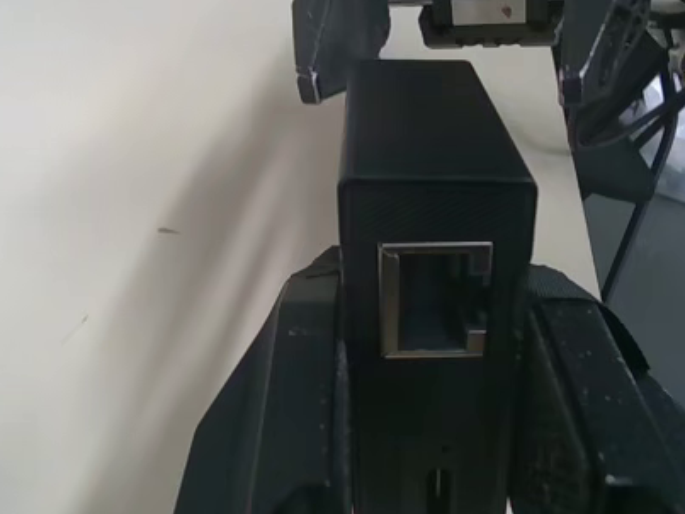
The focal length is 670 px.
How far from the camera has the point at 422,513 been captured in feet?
0.280

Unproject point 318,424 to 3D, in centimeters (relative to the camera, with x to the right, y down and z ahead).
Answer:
(-0.2, 1.5, 6.3)

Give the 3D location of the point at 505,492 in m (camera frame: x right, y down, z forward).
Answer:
(0.020, 0.029, 0.083)

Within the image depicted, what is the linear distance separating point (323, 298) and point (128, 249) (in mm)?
143

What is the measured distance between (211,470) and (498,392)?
34 millimetres

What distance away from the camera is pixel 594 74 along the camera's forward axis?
0.099 m

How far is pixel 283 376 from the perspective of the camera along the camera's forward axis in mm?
68

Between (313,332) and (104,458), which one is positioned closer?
(313,332)

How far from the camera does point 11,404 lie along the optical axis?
0.159m

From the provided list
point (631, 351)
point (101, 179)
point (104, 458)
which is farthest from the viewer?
point (101, 179)

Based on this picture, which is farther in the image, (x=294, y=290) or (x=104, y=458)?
(x=104, y=458)

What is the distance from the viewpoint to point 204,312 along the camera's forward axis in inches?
7.89

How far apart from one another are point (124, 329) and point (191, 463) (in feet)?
0.426

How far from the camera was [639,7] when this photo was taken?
0.120m

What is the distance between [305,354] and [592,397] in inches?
1.13

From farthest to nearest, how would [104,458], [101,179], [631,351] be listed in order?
[101,179] → [104,458] → [631,351]

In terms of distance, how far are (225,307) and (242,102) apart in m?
0.125

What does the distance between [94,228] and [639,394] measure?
0.180 m

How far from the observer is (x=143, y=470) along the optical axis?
0.519 feet

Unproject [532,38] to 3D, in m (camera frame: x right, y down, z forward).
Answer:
(0.052, -0.059, 0.177)

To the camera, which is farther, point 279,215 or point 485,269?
point 279,215

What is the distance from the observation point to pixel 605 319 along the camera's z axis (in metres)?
0.075

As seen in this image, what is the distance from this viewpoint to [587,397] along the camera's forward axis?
0.064m
